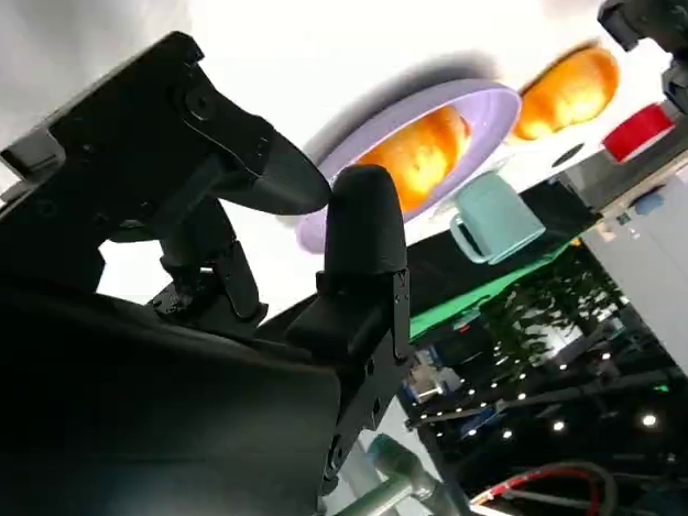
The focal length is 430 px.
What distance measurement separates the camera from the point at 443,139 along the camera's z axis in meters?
0.274

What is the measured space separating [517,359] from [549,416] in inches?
30.08

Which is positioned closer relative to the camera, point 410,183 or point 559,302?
point 410,183

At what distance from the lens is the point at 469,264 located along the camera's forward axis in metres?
1.015

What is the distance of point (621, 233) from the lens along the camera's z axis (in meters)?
2.390

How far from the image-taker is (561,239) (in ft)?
3.676

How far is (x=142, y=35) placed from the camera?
14.8cm

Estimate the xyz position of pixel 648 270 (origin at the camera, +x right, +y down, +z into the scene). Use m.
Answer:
(1.688, 0.067, 2.354)

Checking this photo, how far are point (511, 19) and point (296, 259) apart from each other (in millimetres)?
270

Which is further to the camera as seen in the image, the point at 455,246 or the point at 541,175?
the point at 455,246

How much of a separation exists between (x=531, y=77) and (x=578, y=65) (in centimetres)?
3.6

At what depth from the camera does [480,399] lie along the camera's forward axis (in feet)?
15.278

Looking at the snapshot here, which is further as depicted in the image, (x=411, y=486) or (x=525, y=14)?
(x=411, y=486)

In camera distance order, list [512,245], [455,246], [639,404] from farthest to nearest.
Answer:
[639,404]
[455,246]
[512,245]

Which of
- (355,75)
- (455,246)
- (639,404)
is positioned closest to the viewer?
(355,75)

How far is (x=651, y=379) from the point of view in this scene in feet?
12.764

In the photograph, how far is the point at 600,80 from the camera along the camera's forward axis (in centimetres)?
33.7

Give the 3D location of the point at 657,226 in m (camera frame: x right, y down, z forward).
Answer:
(1.623, -0.166, 2.202)

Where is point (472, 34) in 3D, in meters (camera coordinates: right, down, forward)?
(0.075, -0.130, 0.251)

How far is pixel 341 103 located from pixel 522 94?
20.4cm

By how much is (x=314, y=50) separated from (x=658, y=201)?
247.0 cm

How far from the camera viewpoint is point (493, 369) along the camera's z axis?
430.1 centimetres

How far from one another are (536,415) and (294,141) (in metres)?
4.975
